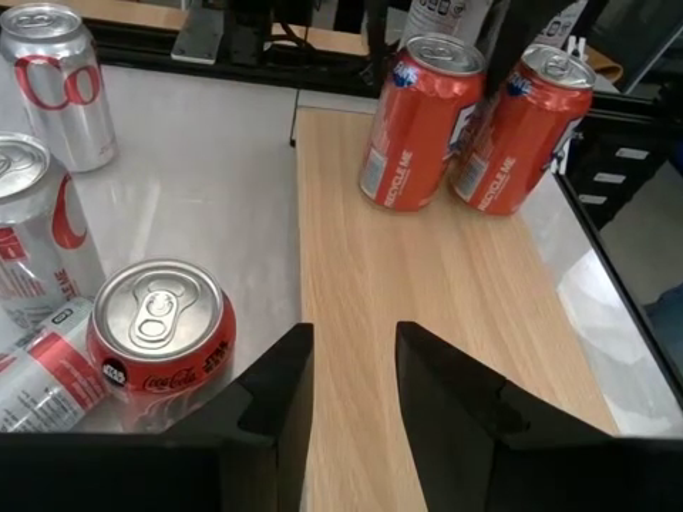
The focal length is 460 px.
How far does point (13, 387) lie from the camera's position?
0.220 m

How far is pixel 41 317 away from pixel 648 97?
790 millimetres

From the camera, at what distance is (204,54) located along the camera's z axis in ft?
1.744

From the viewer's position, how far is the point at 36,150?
0.238m

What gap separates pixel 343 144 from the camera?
0.428 meters

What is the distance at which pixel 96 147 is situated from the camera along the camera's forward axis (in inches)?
15.12

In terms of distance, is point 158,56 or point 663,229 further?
point 663,229

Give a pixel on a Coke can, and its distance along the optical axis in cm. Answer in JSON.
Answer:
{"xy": [164, 334], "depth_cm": 18.8}

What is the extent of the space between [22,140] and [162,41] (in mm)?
376

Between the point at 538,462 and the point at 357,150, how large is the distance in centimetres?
39.2

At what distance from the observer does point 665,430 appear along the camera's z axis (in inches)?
14.24

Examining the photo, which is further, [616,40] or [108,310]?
[616,40]

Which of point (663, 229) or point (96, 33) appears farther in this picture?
point (663, 229)

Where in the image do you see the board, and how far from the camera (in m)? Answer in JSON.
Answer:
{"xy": [461, 299], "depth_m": 0.340}

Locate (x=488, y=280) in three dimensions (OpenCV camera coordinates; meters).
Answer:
(0.110, 0.019, 0.356)

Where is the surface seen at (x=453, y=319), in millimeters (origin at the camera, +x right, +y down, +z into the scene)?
(77, 44, 327)

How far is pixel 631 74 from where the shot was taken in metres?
1.015

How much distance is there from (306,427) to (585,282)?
0.426m

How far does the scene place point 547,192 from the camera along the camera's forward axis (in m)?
0.524
